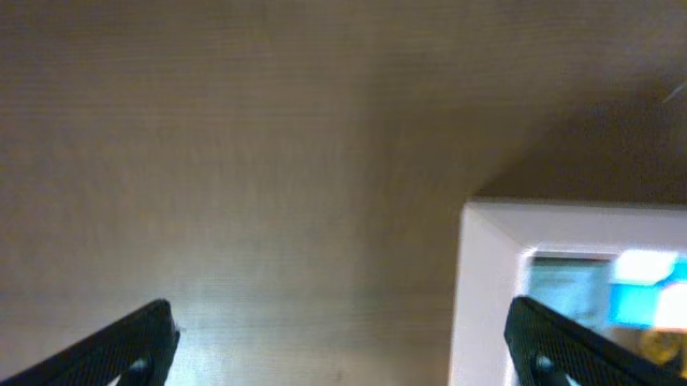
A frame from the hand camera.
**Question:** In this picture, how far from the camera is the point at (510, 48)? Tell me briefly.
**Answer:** I'd say 22.0 cm.

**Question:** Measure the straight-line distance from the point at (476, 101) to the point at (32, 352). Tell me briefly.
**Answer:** Roughly 41.0 cm.

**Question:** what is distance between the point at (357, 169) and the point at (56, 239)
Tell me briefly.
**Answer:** roughly 25.1 cm

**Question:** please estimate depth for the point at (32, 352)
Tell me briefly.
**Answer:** Its depth is about 29.6 cm.

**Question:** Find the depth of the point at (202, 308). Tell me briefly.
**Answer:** 27.1 cm from the camera.

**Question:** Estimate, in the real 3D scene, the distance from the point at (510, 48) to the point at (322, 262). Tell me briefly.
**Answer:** I get 19.0 cm.

